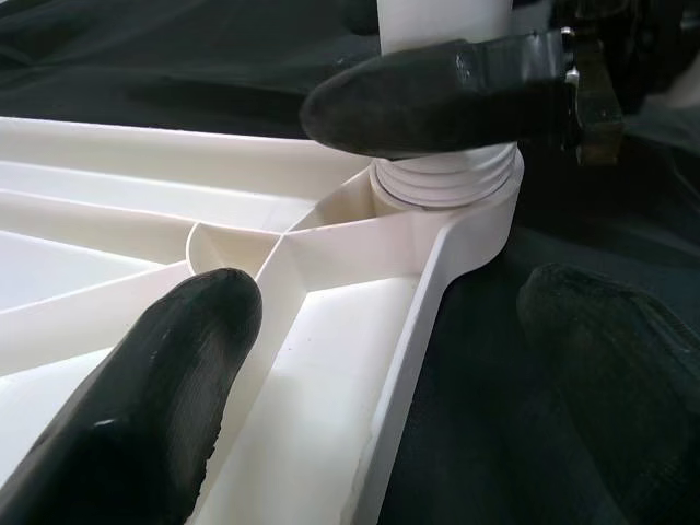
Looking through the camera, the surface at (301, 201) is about 20.5cm away.
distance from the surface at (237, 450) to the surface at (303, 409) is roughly 2.3cm
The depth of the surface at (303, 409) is 14.1cm.
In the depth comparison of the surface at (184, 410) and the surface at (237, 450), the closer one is the surface at (184, 410).
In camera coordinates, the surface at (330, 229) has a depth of 15.5cm.
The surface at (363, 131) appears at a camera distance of 12.6cm.
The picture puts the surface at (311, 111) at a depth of 13.7cm.
